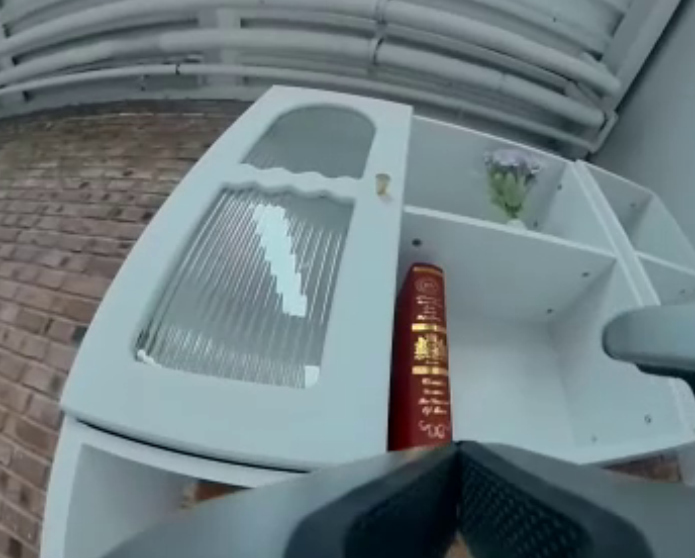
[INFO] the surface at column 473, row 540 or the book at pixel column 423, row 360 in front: surface at column 473, row 540
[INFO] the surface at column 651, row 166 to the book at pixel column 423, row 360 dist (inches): 52.3
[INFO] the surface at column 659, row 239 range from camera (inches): 19.3
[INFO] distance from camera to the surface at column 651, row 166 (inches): 31.3
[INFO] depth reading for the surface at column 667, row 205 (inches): 28.0
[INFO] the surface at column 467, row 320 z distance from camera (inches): 22.1
